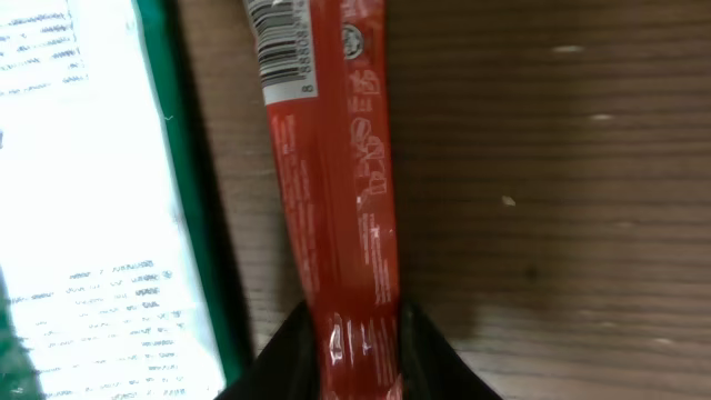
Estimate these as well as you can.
### How should the jaws travel relative to themselves to get to the thin red packet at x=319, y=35?
Left: 0.7 cm, up: 7.1 cm, forward: 1.3 cm

